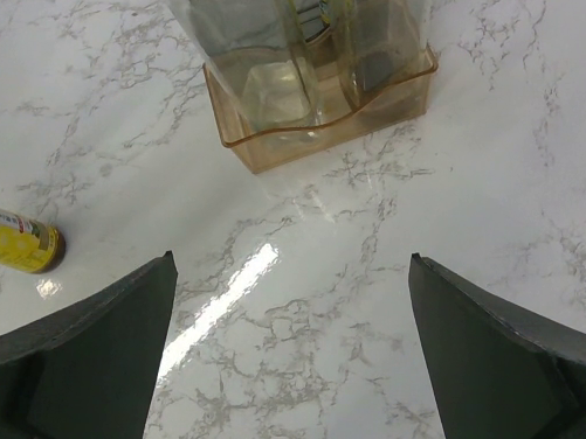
If I'm looking through this camera, how far away is pixel x=309, y=26, in centimetres?
41.9 cm
distance from camera to pixel x=475, y=250, in centimetres?
33.1 cm
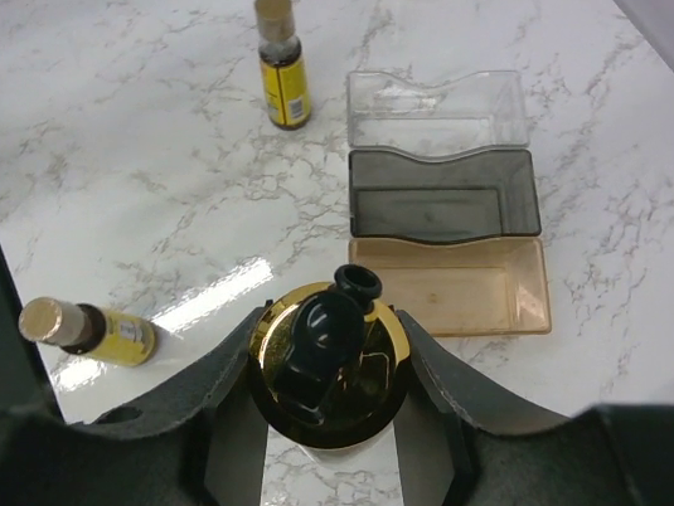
If I'm looking through this camera, how far away is pixel x=563, y=307, in centimetres?
45.8 cm
distance from camera to pixel x=171, y=205, in centimetres?
48.4 cm
